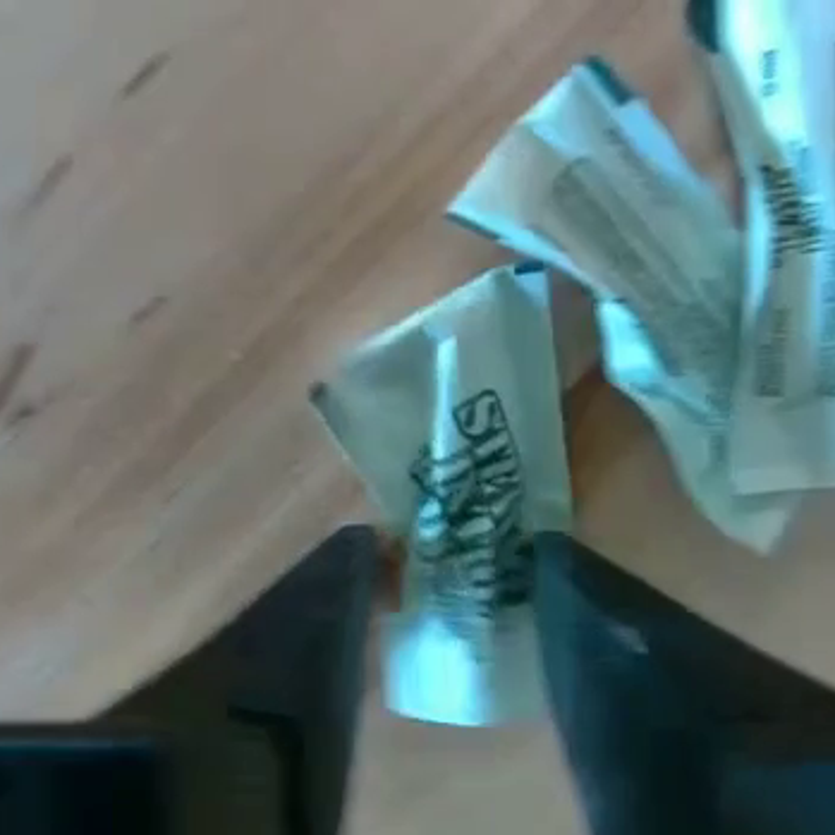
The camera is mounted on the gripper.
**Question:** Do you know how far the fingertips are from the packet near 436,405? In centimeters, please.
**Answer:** 3.3

